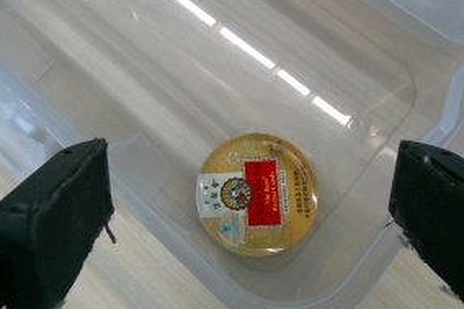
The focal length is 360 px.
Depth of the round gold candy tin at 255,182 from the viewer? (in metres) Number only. 0.20
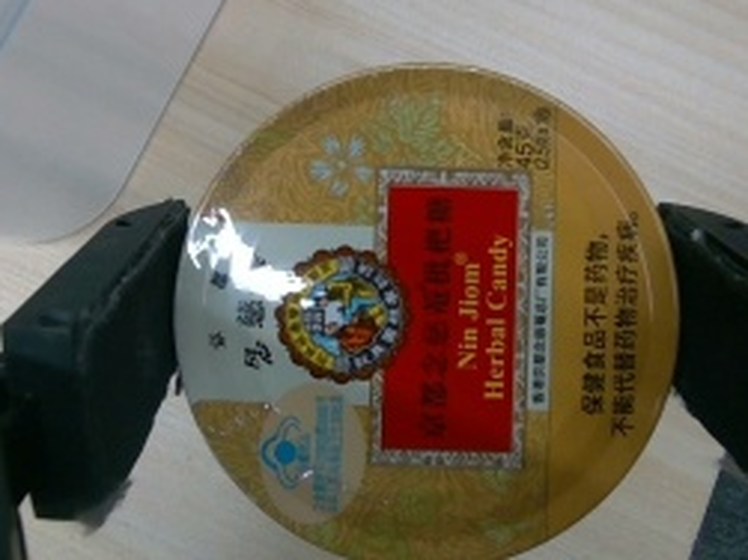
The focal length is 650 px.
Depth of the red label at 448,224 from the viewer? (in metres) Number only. 0.08
